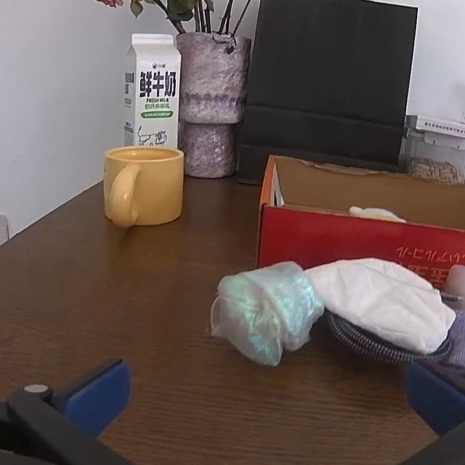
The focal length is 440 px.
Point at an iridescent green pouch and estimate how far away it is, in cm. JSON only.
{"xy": [269, 311], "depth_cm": 25.3}
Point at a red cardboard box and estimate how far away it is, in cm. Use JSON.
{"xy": [416, 244], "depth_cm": 35.6}
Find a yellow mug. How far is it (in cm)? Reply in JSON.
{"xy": [143, 183], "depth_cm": 46.0}
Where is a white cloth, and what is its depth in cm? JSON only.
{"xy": [382, 301], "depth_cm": 29.0}
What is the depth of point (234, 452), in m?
0.206
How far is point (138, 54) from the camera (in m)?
0.576
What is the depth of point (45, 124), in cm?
80.0
